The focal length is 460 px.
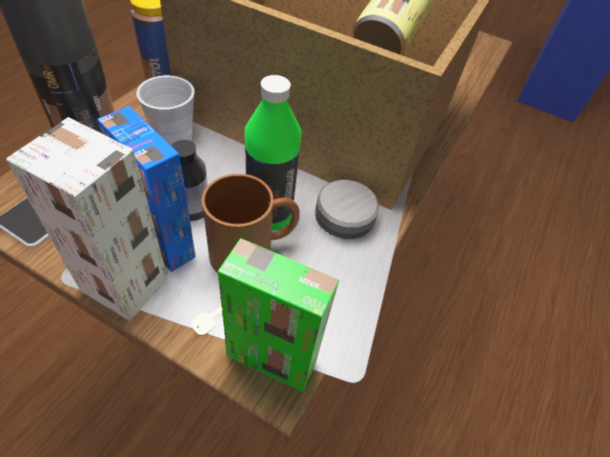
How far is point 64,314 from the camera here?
1.306m

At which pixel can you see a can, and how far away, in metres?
(346, 209), 0.605 metres

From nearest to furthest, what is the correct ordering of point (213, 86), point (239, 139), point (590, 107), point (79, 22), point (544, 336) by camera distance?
point (79, 22) < point (213, 86) < point (239, 139) < point (544, 336) < point (590, 107)

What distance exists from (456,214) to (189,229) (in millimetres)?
1352

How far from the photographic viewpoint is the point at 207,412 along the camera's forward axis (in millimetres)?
1176

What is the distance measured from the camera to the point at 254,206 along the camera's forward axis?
1.843 feet

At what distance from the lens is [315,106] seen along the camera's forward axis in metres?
0.597

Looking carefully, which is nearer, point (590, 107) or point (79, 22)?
point (79, 22)

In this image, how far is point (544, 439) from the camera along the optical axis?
1212 millimetres

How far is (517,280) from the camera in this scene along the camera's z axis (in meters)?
1.529

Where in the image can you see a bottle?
(274, 145)

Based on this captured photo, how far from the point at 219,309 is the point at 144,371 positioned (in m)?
0.821

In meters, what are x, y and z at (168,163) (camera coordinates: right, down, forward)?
(-0.131, -0.063, 0.440)

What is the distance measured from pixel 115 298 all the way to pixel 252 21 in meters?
0.361

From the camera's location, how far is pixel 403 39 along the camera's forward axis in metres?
0.567

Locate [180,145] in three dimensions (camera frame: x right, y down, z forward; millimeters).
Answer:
(-149, -100, 547)

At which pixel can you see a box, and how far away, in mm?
(274, 312), 381 mm

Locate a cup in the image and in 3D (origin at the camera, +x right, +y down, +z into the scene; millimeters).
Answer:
(168,96), at (-206, -199, 689)

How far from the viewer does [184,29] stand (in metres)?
0.616

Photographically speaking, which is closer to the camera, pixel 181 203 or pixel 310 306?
pixel 310 306

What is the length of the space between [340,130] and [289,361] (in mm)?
312
